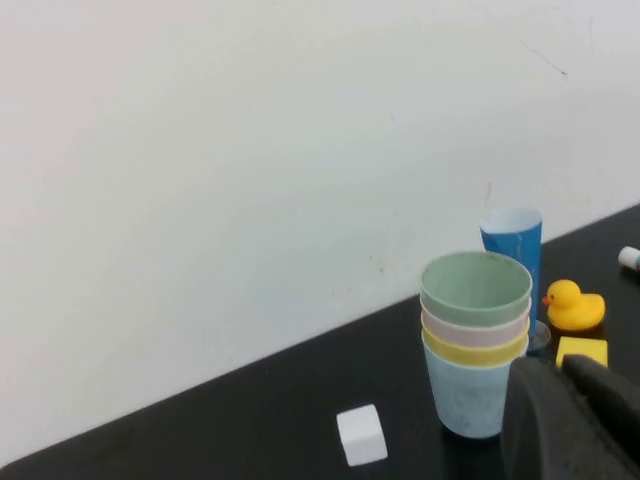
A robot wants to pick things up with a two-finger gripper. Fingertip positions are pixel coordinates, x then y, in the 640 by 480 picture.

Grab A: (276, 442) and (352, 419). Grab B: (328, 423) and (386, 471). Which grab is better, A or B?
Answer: B

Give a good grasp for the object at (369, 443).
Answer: [[330, 449], [395, 432]]

